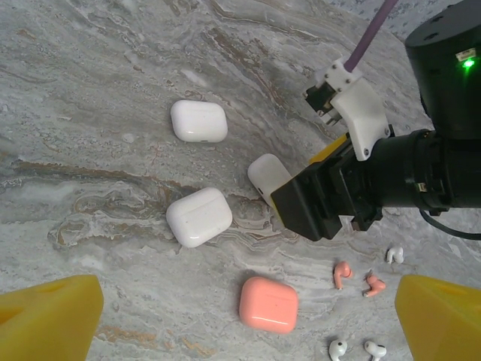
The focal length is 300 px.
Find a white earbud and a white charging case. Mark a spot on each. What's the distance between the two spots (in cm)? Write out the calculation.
White earbud: pixel (338, 347), depth: about 29.7 cm
White charging case: pixel (198, 120), depth: about 29.9 cm
Difference in the image plane: about 27.1 cm
Depth difference = 29.9 - 29.7 = 0.2 cm
Total distance = sqrt(difference in the image plane^2 + depth difference^2) = sqrt(27.1^2 + 0.2^2) = 27.1 cm
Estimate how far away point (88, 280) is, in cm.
8.7
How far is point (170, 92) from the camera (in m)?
0.32
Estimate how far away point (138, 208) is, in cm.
25.9
